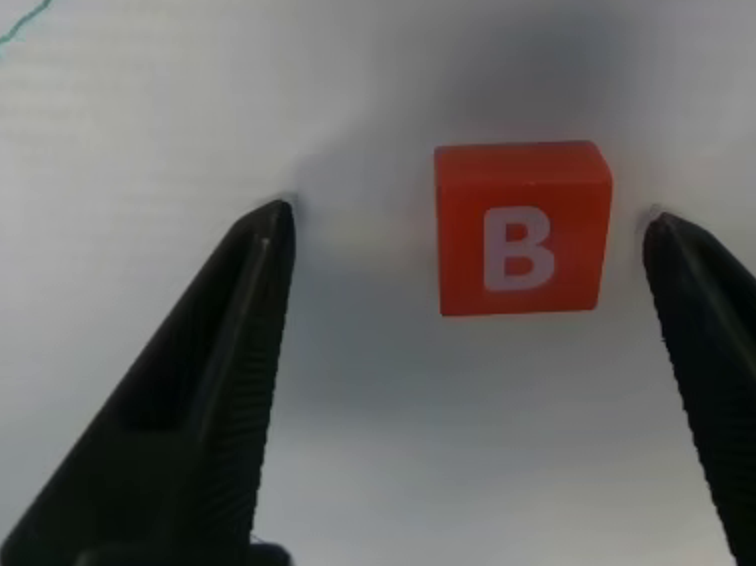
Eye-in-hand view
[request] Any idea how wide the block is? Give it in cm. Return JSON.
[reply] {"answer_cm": 2.9}
